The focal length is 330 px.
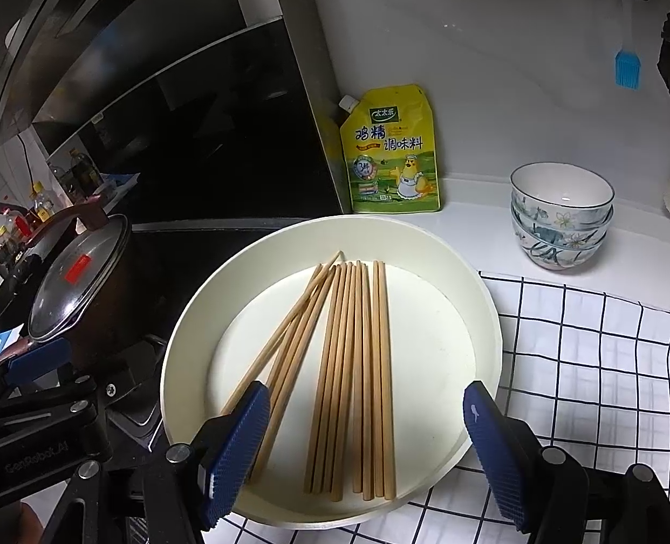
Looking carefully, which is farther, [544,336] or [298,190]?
[298,190]

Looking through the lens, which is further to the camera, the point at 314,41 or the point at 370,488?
the point at 314,41

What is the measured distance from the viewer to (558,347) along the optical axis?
0.850ft

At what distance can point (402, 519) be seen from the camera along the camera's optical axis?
0.658 feet

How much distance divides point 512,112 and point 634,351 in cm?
30.5

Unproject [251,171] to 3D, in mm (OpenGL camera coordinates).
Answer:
(-121, 146, -454)

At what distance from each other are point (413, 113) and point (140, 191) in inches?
21.82

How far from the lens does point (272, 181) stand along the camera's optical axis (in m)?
0.455

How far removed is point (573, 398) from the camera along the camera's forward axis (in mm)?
223

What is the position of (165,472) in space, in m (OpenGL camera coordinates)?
(-0.044, -0.048, -0.064)

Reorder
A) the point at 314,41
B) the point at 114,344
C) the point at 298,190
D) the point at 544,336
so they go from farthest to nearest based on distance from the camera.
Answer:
the point at 298,190 > the point at 314,41 > the point at 114,344 > the point at 544,336

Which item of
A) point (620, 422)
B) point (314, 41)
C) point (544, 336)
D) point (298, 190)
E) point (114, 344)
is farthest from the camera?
point (298, 190)

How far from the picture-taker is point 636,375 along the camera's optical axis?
210 mm

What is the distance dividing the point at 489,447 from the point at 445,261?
0.223 m

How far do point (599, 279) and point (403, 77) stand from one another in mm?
341

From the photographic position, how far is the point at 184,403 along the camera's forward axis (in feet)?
0.873

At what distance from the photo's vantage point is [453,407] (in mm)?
233

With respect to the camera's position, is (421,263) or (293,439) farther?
(421,263)

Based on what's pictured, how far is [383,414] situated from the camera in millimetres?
242

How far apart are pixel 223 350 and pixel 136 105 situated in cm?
42.6

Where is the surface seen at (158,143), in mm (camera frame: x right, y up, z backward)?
(-302, 225, -478)

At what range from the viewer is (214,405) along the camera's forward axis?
0.950ft

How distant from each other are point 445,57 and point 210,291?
372 millimetres
